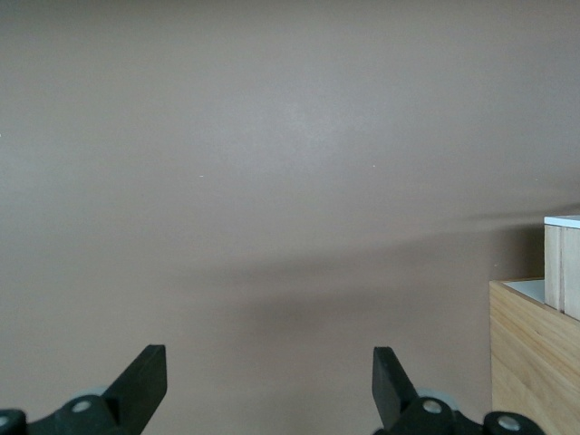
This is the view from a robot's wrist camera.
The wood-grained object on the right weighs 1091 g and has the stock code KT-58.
Judging from the image, how far is pixel [29, 413] from the point at [534, 353]? Use a full sentence.
Answer: The segment joining pixel [29, 413] and the point at [534, 353] has a length of 83.4 centimeters.
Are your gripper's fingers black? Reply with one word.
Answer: Yes
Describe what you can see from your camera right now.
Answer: Most of the view is a plain, greyish-brown surface with soft shadows across it. Two dark gripper fingers reach in from the bottom edge, and a light wood-grained object with a white-topped piece on it is partly visible at the right edge.
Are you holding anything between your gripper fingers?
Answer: No, there is nothing between your gripper fingers.
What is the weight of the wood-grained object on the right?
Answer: 1091 g
What distance is pixel [29, 413] from the camera at? Tell me briefly.
Answer: Pixel [29, 413] has a depth from the camera of 62.8 centimeters.
Report the depth value at the point at [534, 353]. Use a full sentence.
Answer: In this image, the depth of the point at [534, 353] is roughly 47.6 centimeters.
